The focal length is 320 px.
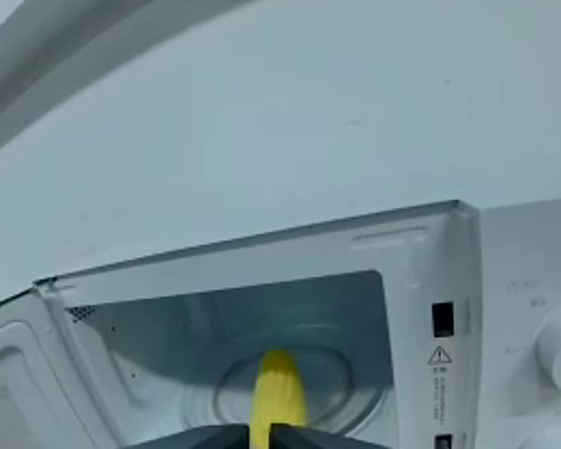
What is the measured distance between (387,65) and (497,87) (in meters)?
0.171

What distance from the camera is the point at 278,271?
196mm

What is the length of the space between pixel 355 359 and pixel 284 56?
48.6cm

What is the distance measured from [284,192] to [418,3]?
379mm

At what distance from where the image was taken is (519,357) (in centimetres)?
13.4

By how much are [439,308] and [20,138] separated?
1066 millimetres

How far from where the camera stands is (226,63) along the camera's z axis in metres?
0.564

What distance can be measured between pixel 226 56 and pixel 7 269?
1.014m

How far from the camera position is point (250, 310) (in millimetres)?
506

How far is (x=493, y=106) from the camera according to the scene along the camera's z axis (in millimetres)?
448

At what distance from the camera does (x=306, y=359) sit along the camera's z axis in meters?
0.404

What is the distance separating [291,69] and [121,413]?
1.829ft

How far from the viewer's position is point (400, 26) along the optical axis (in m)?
0.470

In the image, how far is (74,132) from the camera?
701 mm

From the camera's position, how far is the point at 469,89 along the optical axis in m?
0.455

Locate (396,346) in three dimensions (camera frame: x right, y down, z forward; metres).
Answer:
(0.073, 0.075, 0.187)

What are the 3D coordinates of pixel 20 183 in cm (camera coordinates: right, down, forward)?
(-76.0, -14.5, 80.3)

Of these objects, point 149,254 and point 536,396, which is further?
point 149,254

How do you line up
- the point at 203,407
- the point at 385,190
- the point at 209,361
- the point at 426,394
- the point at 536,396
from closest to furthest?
the point at 536,396
the point at 426,394
the point at 203,407
the point at 209,361
the point at 385,190

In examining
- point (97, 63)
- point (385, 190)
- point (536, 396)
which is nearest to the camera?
point (536, 396)

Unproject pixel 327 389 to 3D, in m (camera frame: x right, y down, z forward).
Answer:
(0.057, 0.189, 0.342)

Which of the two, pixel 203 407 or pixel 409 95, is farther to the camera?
pixel 409 95

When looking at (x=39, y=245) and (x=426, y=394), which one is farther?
(x=39, y=245)
